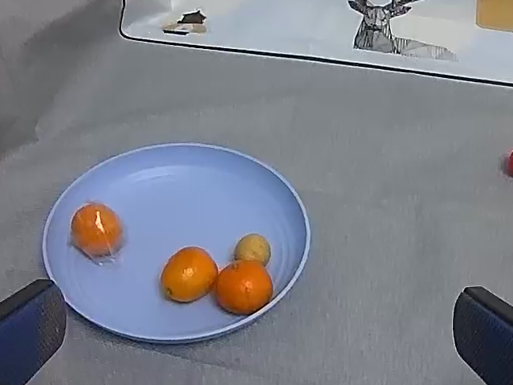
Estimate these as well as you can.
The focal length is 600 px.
1. Suppose the right arm holds the light blue plate near (174,197) and the left arm holds the orange near (187,276), each across its width. Which arm has its fingers farther apart, right arm or left arm?
right arm
2. Pushing it toward the image centre, which direction does the light blue plate near (174,197) go: right or left?
right
3. If you could just squeeze the orange near (187,276) through an opening, would the light blue plate near (174,197) make it through that same opening?
no
